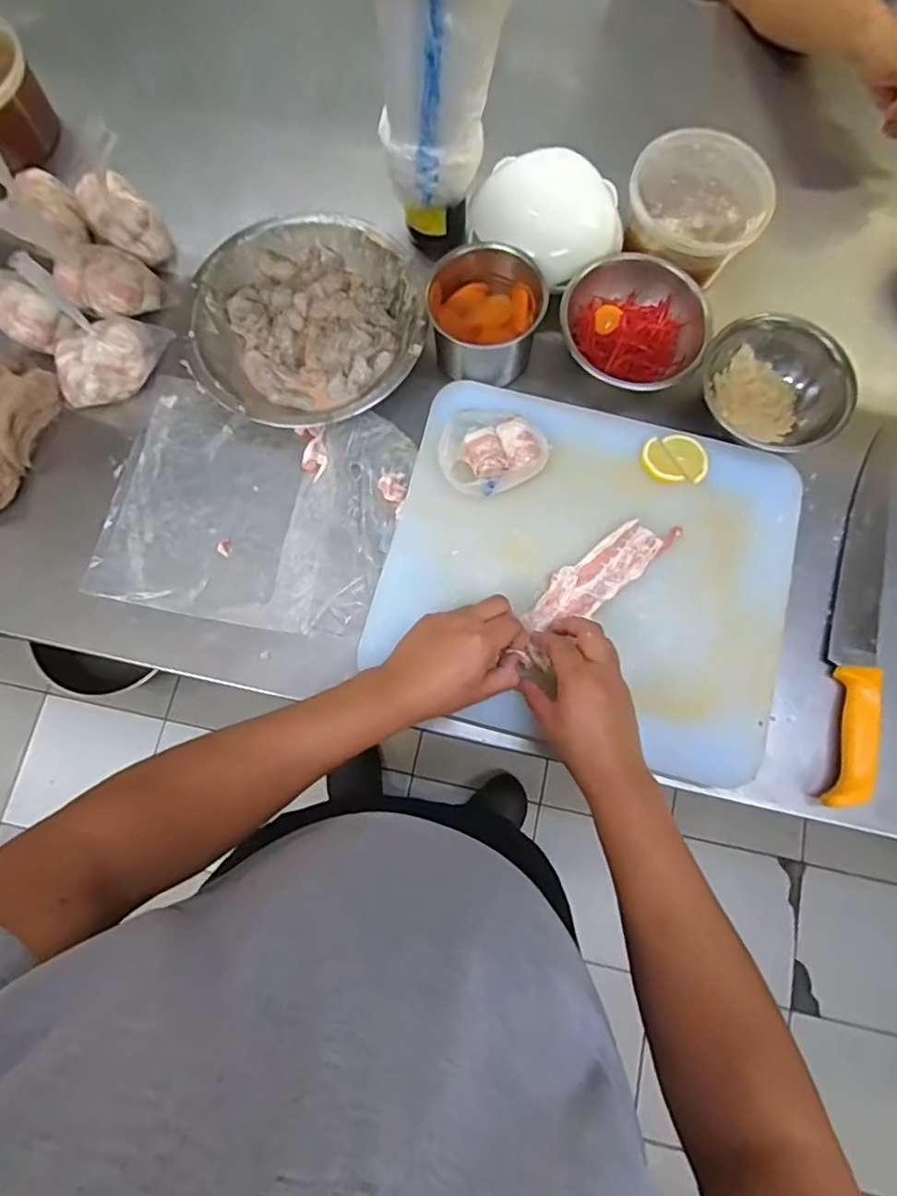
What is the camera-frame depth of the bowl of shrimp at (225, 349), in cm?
64.8
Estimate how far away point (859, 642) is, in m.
0.59
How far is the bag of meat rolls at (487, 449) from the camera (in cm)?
59.5
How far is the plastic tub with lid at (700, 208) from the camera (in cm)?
65.4
